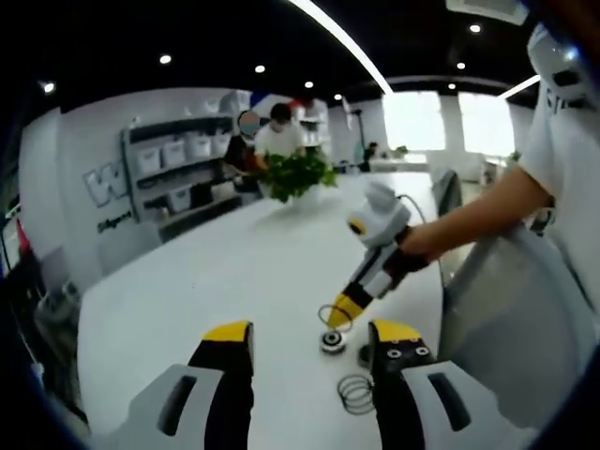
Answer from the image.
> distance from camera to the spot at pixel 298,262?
About 53.7 centimeters from the camera.
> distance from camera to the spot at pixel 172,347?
About 27.9 centimeters from the camera.
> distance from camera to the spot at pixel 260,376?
About 23.4 centimeters from the camera.
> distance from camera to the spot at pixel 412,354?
About 6.7 centimeters from the camera.
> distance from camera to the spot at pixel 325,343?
About 26.3 centimeters from the camera.
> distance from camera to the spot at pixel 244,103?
About 243.2 centimeters from the camera.
